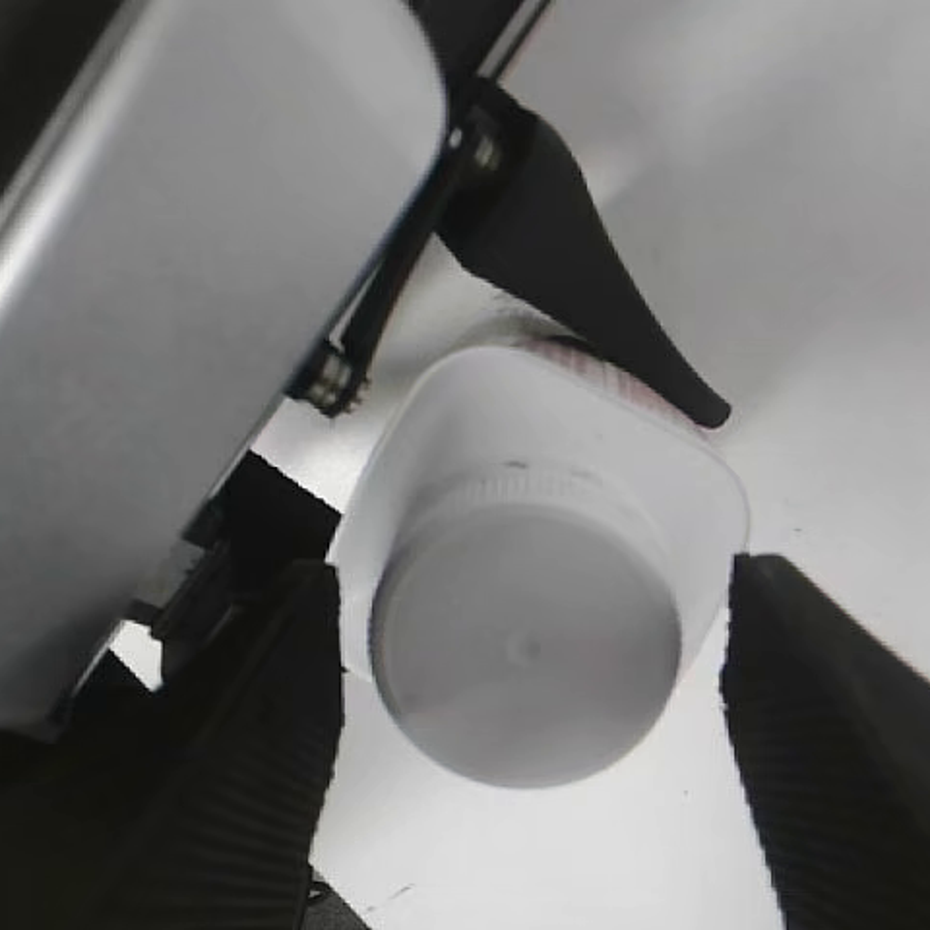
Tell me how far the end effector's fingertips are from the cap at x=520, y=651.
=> 4 mm
